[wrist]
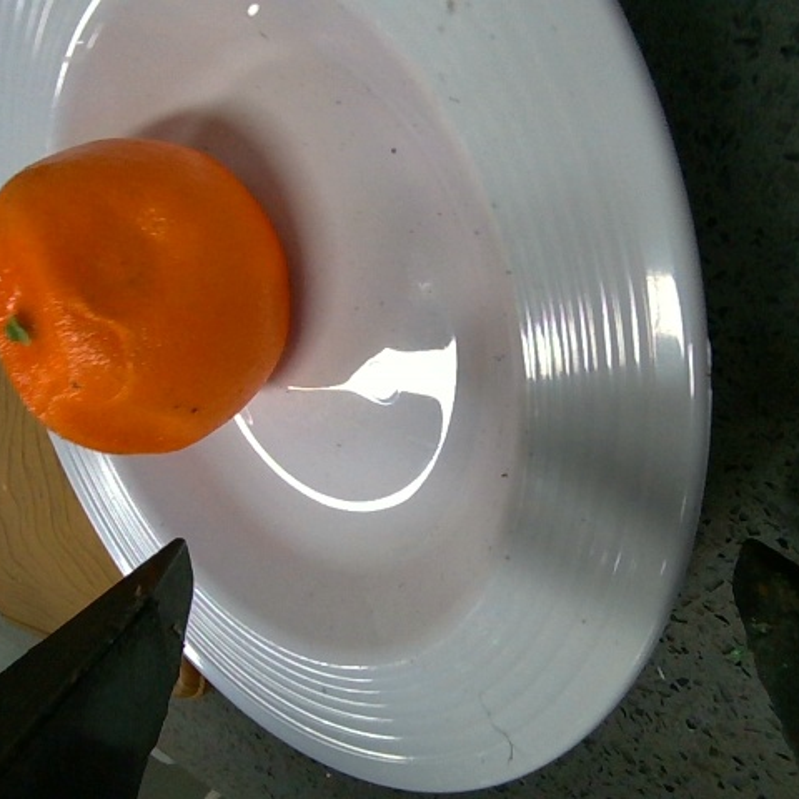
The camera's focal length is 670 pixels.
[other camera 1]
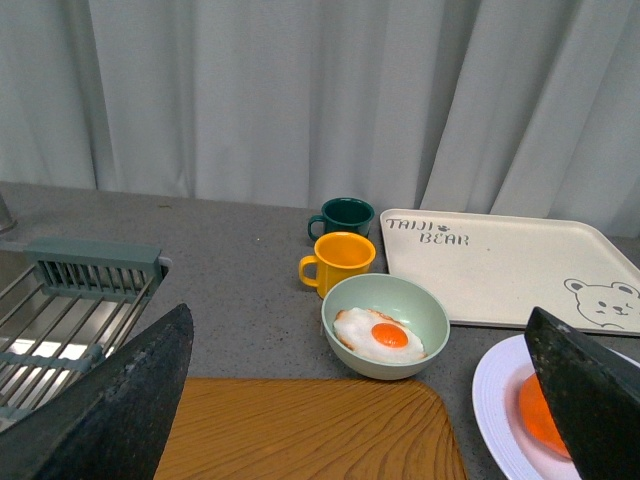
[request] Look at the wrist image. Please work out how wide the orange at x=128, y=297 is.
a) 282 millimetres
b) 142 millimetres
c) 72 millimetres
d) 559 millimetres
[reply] c
